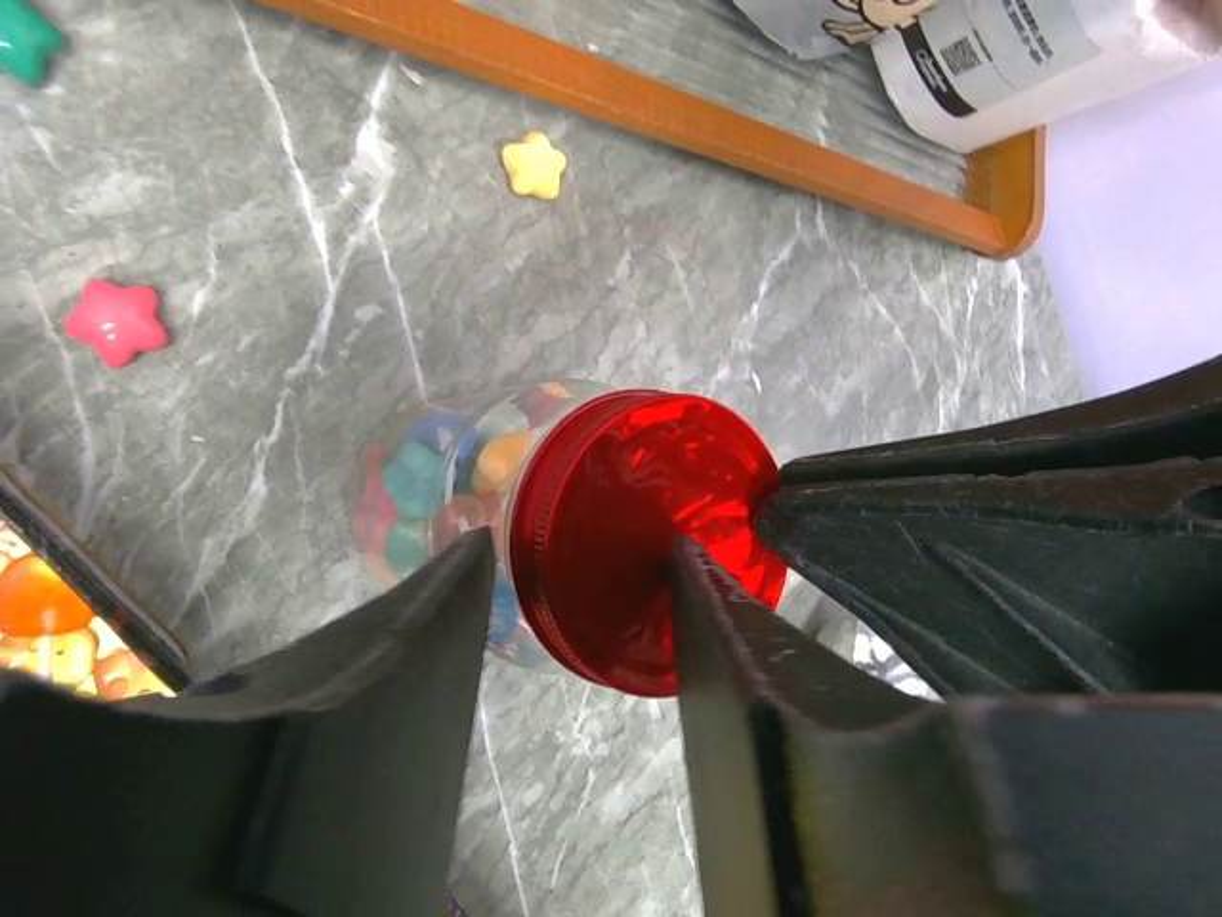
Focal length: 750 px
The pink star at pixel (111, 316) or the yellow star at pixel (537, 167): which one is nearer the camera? pink star
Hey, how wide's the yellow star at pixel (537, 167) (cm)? 2.2
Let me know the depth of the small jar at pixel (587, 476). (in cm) 14.3
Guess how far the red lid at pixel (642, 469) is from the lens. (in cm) 14.9
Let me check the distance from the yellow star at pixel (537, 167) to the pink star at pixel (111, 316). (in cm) 14.4
